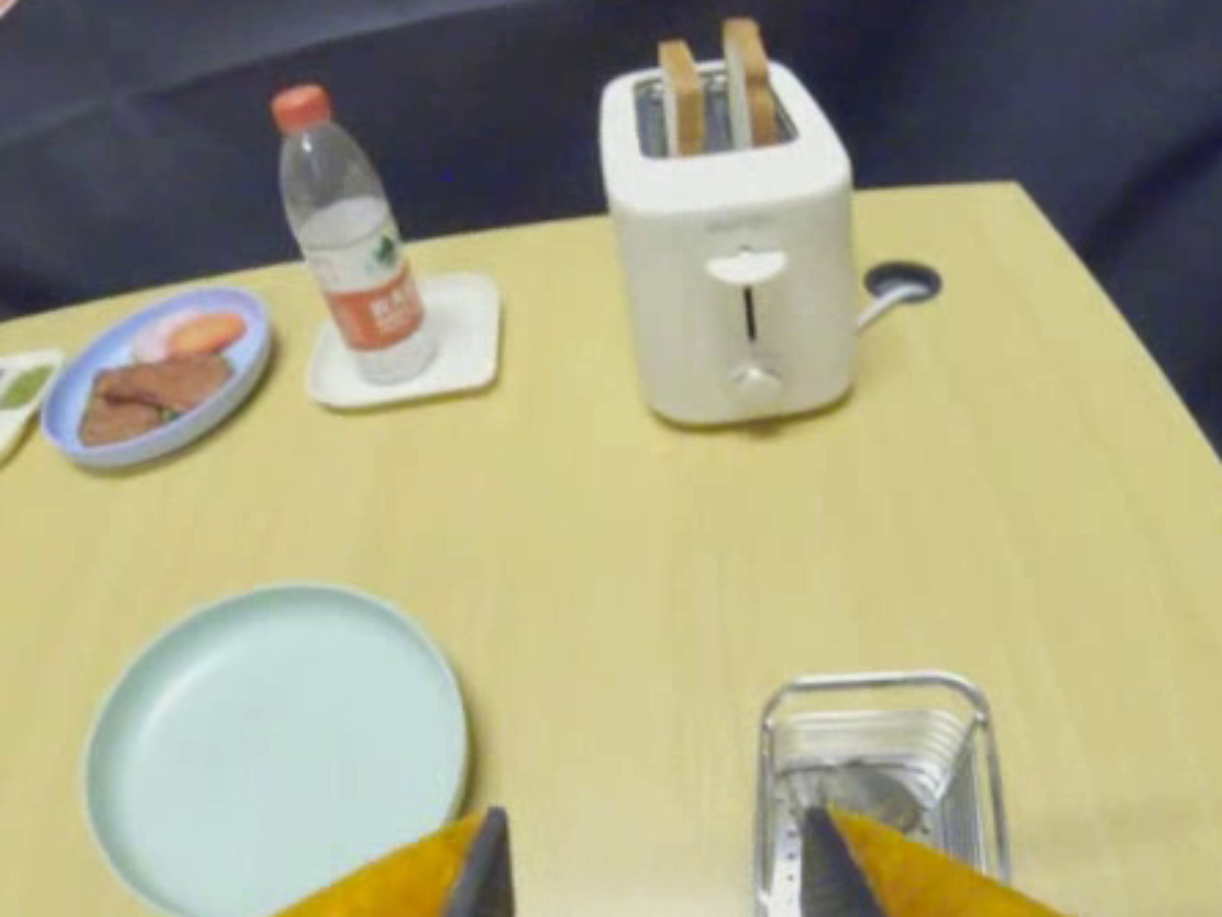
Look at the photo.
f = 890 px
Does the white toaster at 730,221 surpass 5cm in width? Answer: Yes.
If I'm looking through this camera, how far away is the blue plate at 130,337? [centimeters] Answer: 64.2cm.
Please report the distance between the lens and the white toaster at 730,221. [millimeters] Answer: 417mm.
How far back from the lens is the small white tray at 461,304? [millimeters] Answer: 644mm.
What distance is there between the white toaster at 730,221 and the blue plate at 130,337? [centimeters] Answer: 53.0cm.
